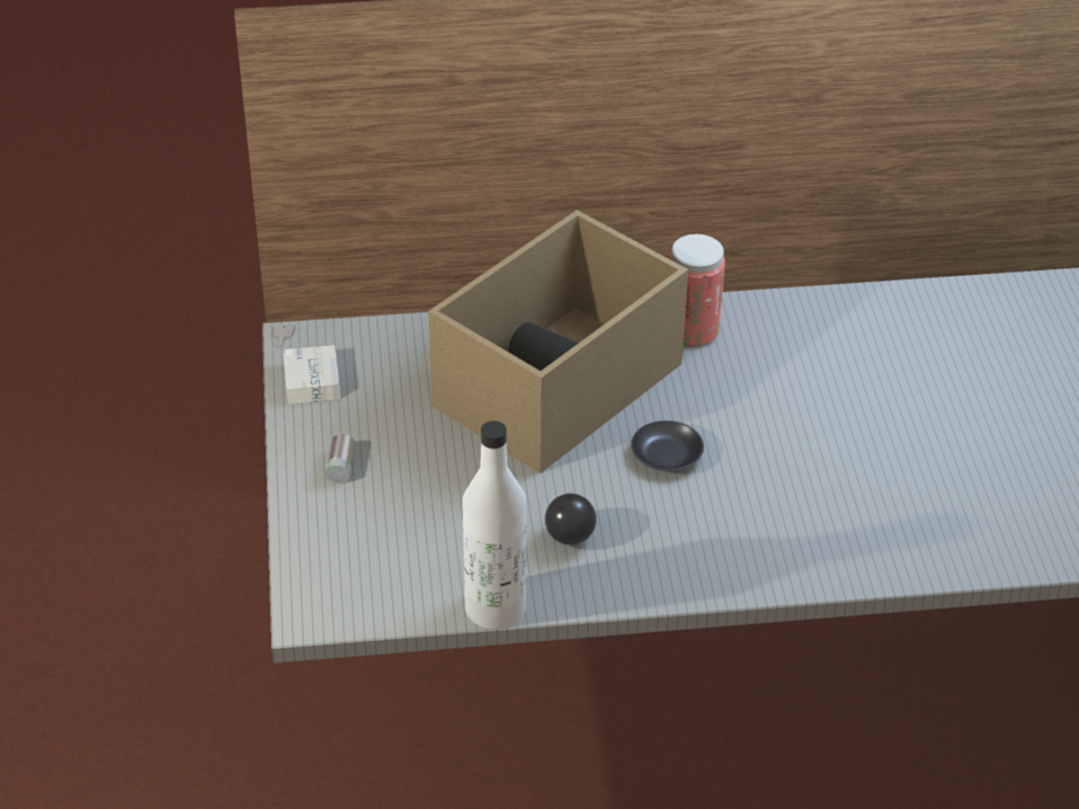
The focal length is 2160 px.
Query: distance the key near x=282, y=333 and the ball near x=570, y=519
Give it in m. A rough figure will do.
Result: ~0.6 m
Query: Depth estimate for the bowl near x=667, y=445, please. Give it in m. A rough figure will do.
Result: ~2.9 m
Query: Estimate depth: the ball near x=570, y=519. Give it in m. A rough figure will do.
Result: ~2.7 m
Query: How far is it from the bowl near x=667, y=445 over to the spot at pixel x=456, y=524, in m? A rough figure will do.
Result: ~0.3 m
Query: Estimate, in the real 3D scene, the distance from the bottle near x=494, y=537 to the spot at pixel x=115, y=254. Give it in m. A rough figure will do.
Result: ~2.0 m
